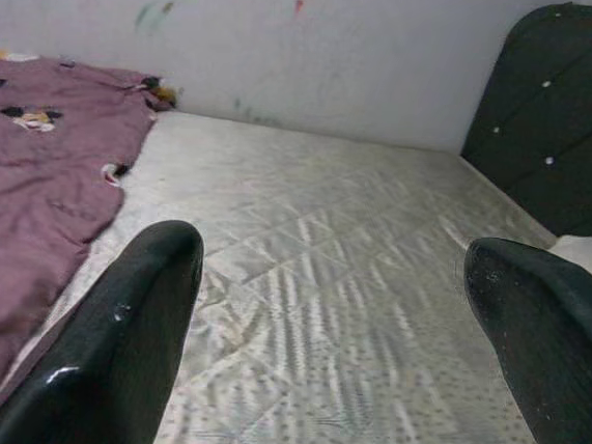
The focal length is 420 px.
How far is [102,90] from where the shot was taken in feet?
4.073

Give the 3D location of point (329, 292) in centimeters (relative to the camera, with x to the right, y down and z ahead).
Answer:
(5.7, 12.0, 72.5)

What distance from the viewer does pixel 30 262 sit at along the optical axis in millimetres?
617

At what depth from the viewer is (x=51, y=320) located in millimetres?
564

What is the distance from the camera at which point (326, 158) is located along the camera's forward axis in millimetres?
1283

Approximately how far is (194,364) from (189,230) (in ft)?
1.637

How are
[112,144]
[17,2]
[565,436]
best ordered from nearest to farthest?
[565,436]
[112,144]
[17,2]

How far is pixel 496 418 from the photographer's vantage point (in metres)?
0.561

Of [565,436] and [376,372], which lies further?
[376,372]

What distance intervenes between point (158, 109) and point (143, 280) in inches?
53.59

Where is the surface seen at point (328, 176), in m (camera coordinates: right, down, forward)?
(0.088, -0.125, 1.164)

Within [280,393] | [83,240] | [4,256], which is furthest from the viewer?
[83,240]

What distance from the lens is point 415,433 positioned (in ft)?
1.696

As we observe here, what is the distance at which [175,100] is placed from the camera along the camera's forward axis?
138.3 cm

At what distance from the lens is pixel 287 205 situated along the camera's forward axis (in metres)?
0.970

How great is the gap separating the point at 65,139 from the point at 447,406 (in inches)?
37.69

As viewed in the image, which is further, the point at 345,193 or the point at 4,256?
the point at 345,193

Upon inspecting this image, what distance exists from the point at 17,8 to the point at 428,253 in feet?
4.252

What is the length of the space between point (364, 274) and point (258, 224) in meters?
0.238

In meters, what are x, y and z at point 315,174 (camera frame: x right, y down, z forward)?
(0.054, -0.129, 1.155)

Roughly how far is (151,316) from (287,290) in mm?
642

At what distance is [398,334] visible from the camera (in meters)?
0.668
